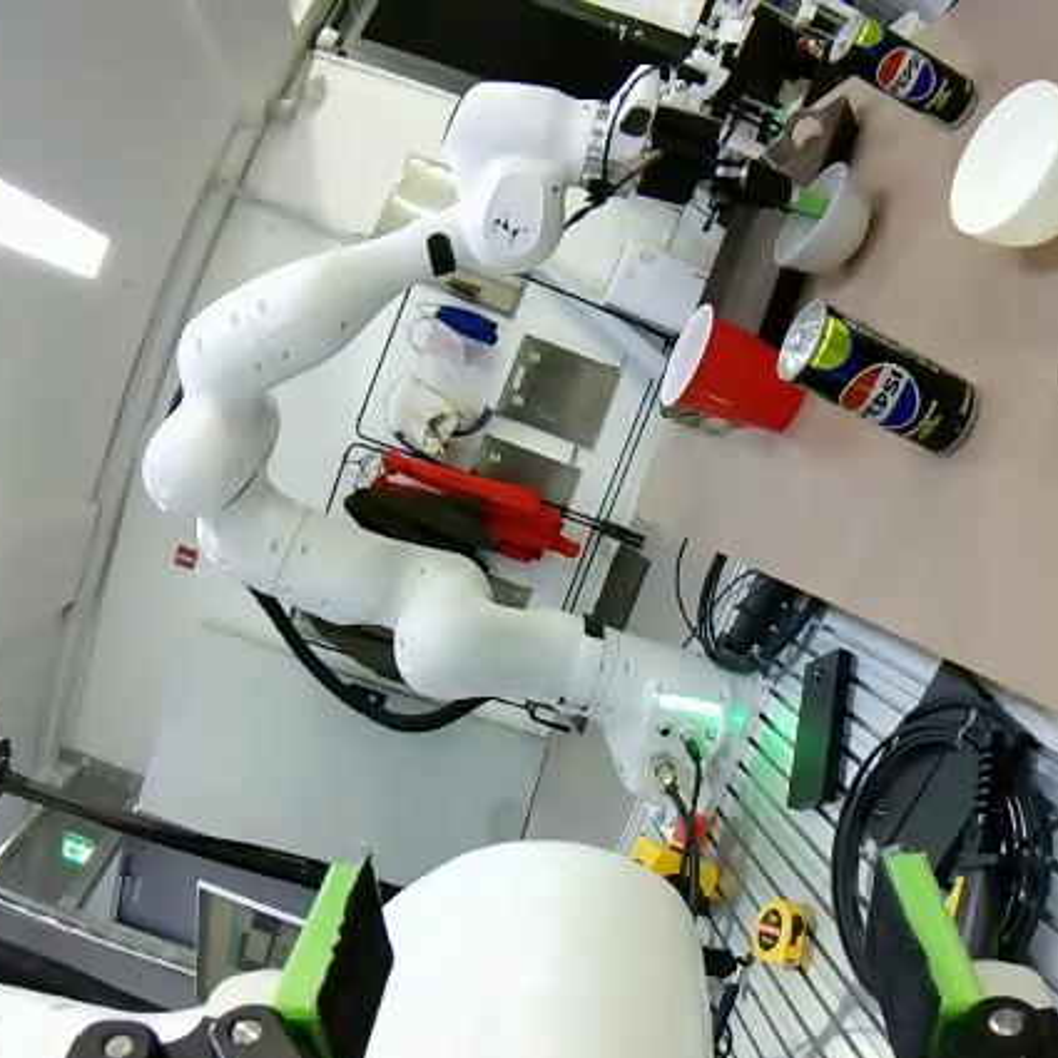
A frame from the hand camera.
Assuming grippers parked at each side edge of the image and the closer one picks things up, will the right gripper pick up the white bowl near (1029, 168)?
yes
Imagine arms parked at each side of the frame. Which arm, right or left, would need to stretch less to reach the red cup?
right
Would the centre of the photo get closer to the red cup if the red cup were nudged slightly leftward?
yes
